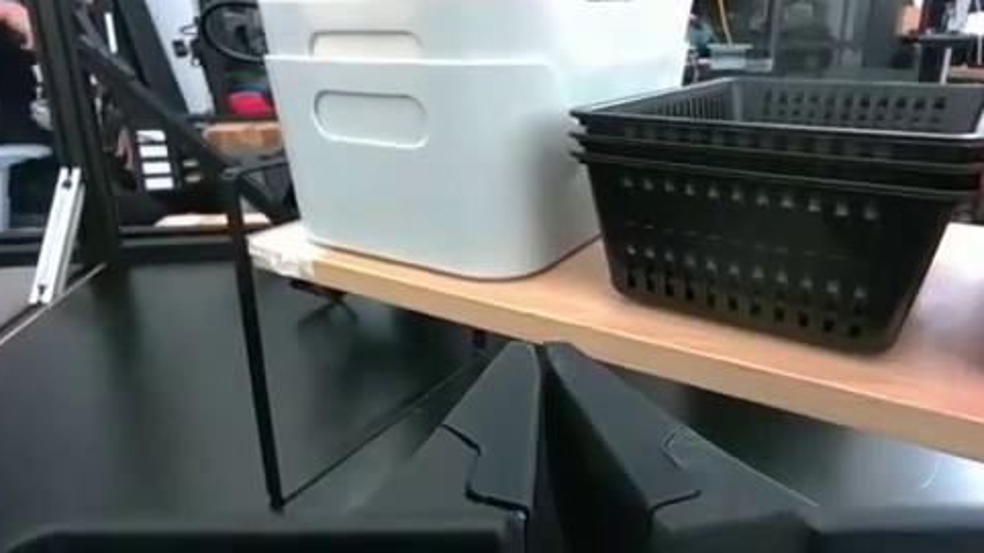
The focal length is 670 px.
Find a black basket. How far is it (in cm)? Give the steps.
Pixel: (791, 258)
Endpoints: (605, 241), (926, 272)
Size in pixels = sqrt((926 - 605)^2 + (272 - 241)^2) = 322 px
True size ≈ 9.5 cm
Depth = focal length * true size / size in pixels = 670 * 9.5 / 322 = 19.8 cm
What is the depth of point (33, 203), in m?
0.789
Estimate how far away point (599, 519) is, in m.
0.073
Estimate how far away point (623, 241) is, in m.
0.230
